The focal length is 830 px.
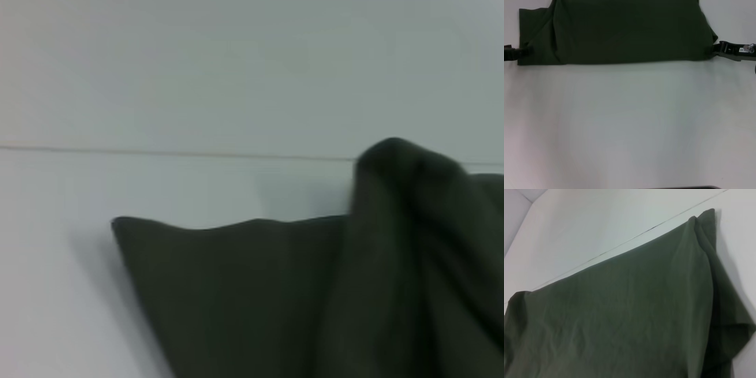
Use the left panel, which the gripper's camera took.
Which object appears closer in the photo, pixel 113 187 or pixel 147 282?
pixel 147 282

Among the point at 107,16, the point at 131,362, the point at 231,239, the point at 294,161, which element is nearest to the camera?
the point at 131,362

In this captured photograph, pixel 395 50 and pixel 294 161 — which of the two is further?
pixel 395 50

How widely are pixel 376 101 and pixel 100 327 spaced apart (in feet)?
0.768

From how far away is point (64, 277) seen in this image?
0.288 metres

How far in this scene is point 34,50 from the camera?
1.333 feet

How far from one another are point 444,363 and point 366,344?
1.06 inches

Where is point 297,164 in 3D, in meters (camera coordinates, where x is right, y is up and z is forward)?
(0.021, 0.011, 0.383)

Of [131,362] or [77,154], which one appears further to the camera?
[77,154]

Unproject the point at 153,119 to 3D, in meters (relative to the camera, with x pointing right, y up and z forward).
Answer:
(-0.045, 0.032, 0.384)

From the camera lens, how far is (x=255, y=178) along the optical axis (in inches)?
14.44

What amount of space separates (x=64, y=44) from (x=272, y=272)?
18.5 centimetres

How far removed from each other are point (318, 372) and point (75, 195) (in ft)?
0.396

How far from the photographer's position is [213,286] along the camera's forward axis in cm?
29.1

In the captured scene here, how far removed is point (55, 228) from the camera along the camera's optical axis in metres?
0.307

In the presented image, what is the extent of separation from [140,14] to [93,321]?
0.240m

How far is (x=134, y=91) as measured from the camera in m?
0.399

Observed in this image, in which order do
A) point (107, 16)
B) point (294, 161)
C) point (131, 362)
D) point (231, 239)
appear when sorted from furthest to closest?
point (107, 16) → point (294, 161) → point (231, 239) → point (131, 362)

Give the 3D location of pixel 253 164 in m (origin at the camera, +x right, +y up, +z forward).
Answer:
(0.001, 0.011, 0.374)

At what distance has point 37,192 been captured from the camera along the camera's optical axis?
1.054 ft

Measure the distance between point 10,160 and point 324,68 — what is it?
20.2 centimetres

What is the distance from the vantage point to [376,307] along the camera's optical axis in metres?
0.288

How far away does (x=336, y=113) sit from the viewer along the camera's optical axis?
431 millimetres
